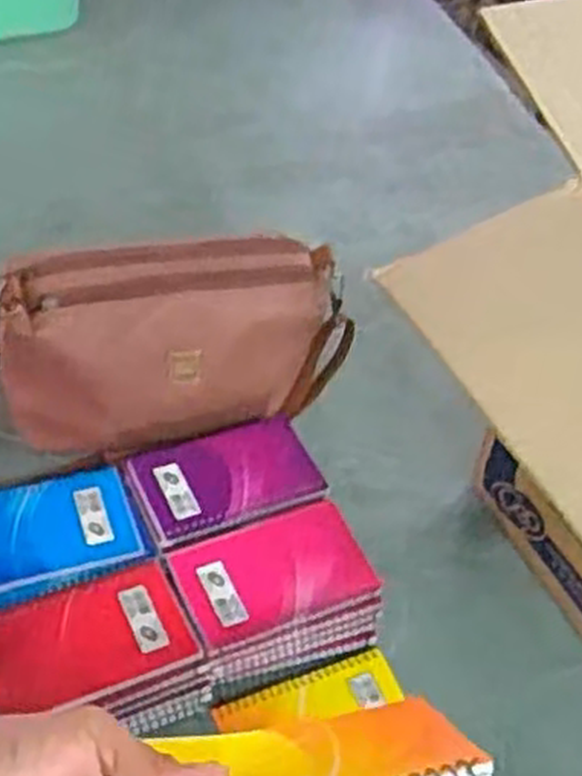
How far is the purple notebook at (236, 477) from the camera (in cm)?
71.3
